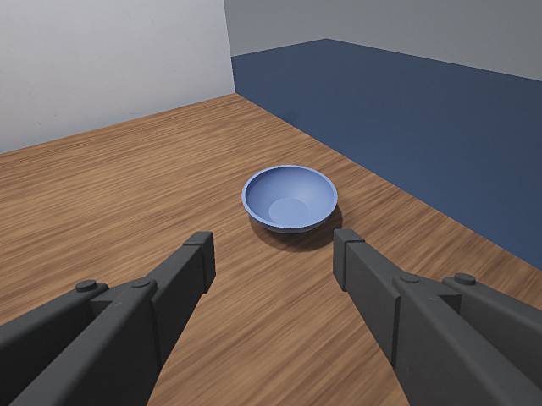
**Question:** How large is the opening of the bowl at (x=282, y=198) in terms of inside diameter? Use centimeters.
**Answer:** 11.8 centimeters

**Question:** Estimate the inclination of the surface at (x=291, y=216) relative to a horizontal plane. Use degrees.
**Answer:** 0 deg

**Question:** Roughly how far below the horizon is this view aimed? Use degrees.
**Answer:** 43 deg

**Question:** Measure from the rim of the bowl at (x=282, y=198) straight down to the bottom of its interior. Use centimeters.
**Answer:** 3.6 centimeters

